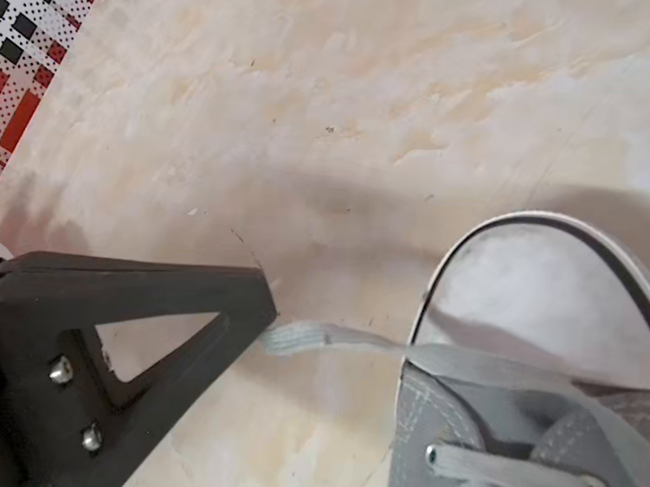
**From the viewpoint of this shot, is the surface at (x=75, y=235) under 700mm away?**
yes

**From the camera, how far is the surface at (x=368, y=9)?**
approximately 341mm

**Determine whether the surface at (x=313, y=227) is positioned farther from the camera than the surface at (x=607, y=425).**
yes

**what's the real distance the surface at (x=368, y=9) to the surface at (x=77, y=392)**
approximately 264mm

